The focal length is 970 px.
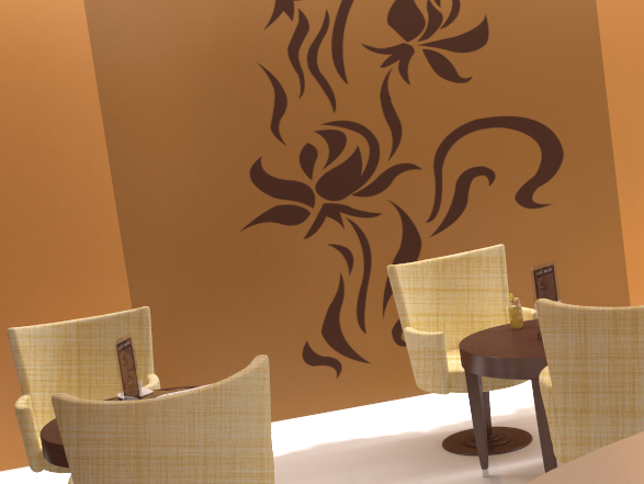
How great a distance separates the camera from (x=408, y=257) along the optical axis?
600 cm

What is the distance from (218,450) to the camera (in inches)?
121

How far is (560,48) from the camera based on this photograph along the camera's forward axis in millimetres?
6131

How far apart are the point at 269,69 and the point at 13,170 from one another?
5.26 ft

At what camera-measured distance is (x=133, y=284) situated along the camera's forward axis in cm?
566

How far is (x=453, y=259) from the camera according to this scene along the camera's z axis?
5.59 metres

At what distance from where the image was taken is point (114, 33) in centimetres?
556

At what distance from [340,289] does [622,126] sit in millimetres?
2055

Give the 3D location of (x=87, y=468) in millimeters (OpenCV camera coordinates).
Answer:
(-749, 722, 3055)

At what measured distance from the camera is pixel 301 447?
564cm

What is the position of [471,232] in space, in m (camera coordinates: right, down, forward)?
(0.91, -0.06, 6.08)

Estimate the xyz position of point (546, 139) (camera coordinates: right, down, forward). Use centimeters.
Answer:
(139, -63, 615)

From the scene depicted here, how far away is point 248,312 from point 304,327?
36 cm

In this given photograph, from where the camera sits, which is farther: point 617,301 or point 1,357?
point 617,301

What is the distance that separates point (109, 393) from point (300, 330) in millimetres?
1319

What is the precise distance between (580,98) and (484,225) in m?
1.00

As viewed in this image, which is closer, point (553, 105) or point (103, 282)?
point (103, 282)

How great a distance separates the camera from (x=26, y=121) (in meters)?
5.48

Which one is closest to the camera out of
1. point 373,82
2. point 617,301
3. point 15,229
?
point 15,229

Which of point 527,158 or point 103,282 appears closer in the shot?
point 103,282

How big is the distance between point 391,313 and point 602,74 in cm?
199

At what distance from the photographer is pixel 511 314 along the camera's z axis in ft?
15.8

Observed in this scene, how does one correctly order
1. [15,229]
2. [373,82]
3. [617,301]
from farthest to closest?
1. [617,301]
2. [373,82]
3. [15,229]
